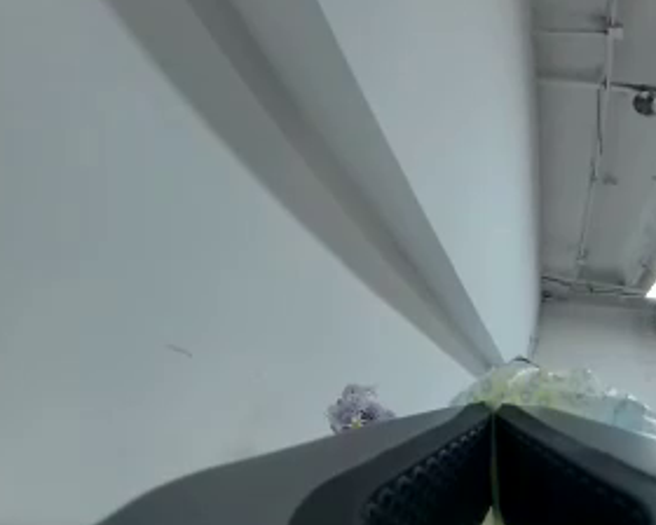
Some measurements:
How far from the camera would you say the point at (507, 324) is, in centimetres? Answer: 201.5 centimetres.
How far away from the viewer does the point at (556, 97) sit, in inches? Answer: 73.1 inches.
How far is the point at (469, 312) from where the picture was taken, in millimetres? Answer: 1363 millimetres.
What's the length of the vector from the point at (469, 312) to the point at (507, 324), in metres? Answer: 0.862 metres.
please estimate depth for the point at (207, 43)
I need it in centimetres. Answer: 48.2 centimetres.
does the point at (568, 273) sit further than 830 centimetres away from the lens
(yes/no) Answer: No.
